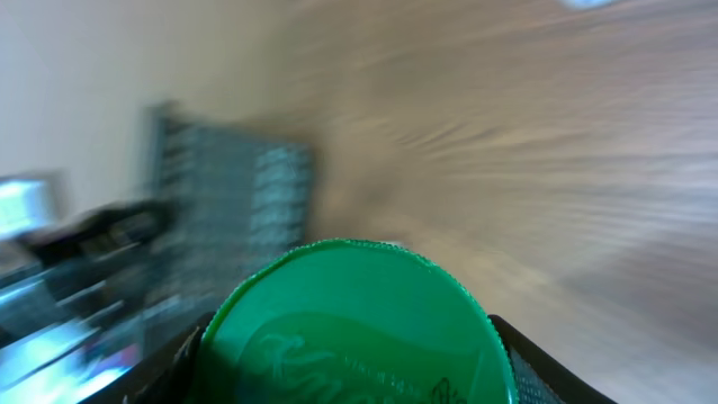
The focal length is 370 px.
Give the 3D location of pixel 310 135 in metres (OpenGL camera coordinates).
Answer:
(-0.096, 0.130, -0.715)

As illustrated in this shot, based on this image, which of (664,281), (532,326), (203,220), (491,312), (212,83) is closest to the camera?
(664,281)

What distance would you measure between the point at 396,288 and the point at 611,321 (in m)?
0.258

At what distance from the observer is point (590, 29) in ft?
0.940

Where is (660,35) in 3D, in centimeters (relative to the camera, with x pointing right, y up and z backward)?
(20.5, 11.4, -24.8)

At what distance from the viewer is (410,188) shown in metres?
0.451

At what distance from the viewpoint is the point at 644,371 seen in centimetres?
23.9

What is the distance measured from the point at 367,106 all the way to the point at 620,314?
0.407m

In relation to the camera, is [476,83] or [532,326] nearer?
[532,326]

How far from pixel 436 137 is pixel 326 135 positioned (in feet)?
0.914

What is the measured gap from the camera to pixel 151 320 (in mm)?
528

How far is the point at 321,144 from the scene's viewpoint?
66.8 centimetres

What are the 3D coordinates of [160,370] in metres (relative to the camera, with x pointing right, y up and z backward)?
(-0.035, -0.030, -0.063)

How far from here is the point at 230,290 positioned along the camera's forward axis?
0.600 meters

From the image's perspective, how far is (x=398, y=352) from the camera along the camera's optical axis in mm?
72

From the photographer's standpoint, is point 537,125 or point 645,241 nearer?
point 645,241

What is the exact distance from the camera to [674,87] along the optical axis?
0.239m

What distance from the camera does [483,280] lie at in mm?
351

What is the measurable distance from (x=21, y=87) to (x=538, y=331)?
2.958 ft

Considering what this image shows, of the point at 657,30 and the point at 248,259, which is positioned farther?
the point at 248,259

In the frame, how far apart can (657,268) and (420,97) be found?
29.8 centimetres

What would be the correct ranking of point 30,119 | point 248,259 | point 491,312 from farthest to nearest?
1. point 30,119
2. point 248,259
3. point 491,312

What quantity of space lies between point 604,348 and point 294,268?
277 millimetres
